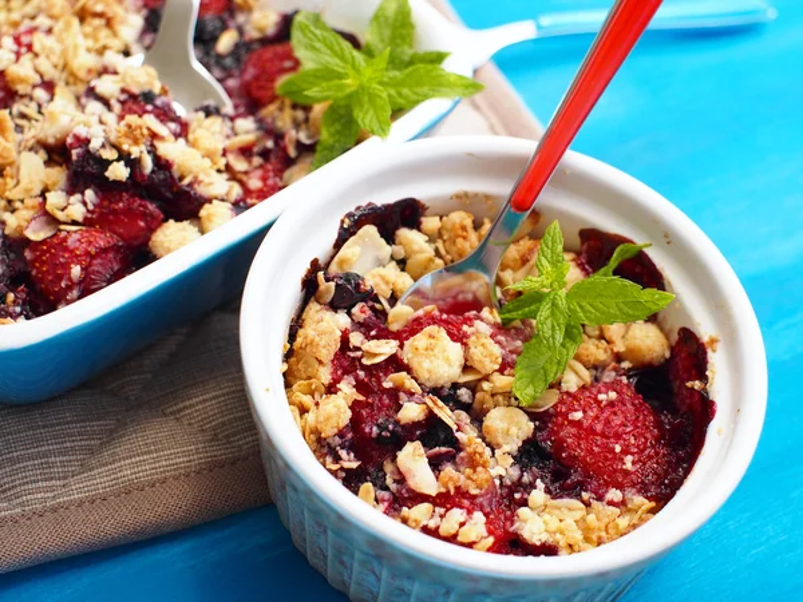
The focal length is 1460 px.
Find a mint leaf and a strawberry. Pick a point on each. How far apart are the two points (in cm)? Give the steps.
Mint leaf: pixel (613, 301), depth: about 27.7 cm
Strawberry: pixel (609, 438), depth: about 27.4 cm
Difference in the image plane: about 2.6 cm
Depth difference = 27.7 - 27.4 = 0.3 cm
Straight-line distance = sqrt(difference in the image plane^2 + depth difference^2) = sqrt(2.6^2 + 0.3^2) = 2.6 cm
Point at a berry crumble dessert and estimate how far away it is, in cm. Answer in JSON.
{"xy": [495, 383], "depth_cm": 28.0}
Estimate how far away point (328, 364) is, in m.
0.279
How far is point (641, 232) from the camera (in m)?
0.294
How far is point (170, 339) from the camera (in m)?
0.327
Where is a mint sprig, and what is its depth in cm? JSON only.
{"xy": [570, 311], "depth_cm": 28.0}
